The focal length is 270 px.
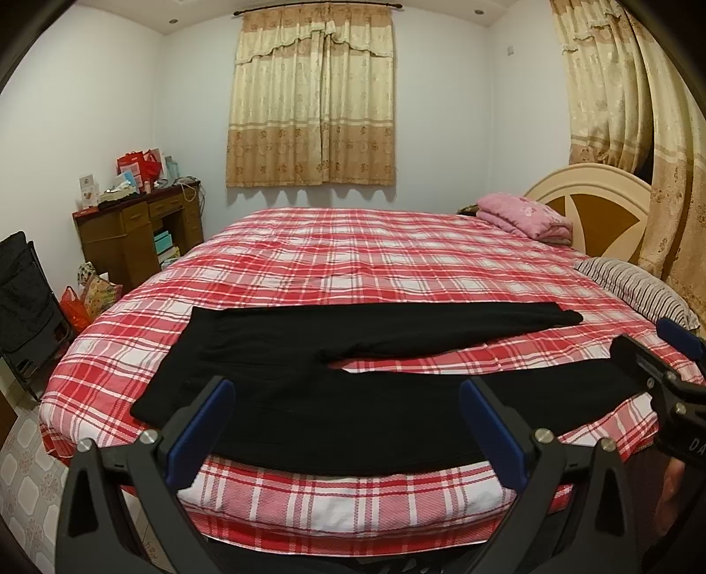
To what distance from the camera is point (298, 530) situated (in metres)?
0.177

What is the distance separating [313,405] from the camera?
277 mm

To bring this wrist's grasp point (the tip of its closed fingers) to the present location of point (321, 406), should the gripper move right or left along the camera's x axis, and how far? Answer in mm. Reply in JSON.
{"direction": "left", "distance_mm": 26}

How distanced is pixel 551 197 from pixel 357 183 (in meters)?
1.629

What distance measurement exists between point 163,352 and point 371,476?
0.355m

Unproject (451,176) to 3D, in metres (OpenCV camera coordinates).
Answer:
(1.027, -1.190, 2.263)

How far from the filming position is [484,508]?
170 mm

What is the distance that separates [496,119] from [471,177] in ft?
2.379

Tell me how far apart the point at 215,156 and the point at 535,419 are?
292.9 cm

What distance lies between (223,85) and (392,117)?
5.670ft

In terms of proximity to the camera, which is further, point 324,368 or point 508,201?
point 508,201

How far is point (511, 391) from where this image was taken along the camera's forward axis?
0.273 m

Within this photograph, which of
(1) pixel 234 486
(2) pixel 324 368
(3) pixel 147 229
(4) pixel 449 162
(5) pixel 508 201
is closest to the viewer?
(1) pixel 234 486

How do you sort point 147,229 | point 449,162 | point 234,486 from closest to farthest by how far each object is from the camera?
point 234,486 → point 147,229 → point 449,162

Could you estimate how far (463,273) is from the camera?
2.412ft

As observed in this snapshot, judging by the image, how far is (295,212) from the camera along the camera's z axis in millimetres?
1404

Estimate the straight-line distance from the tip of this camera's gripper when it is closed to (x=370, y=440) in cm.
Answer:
14.9

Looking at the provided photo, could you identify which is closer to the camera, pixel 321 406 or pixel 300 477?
pixel 300 477

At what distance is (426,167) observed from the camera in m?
2.238

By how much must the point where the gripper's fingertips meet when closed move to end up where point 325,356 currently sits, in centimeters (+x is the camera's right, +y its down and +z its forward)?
(-2.4, 3.8, 21.4)

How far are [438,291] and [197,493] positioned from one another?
2.029 feet

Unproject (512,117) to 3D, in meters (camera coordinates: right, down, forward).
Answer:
(1.521, -1.663, 1.680)

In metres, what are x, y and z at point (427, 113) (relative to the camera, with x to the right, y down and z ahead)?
(0.774, -1.745, 1.998)

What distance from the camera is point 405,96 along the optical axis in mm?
1939

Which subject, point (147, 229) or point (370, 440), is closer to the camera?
point (370, 440)

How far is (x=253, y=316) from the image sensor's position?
1.428 ft

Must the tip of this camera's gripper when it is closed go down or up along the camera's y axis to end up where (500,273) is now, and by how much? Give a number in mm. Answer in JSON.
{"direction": "up", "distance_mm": 120}
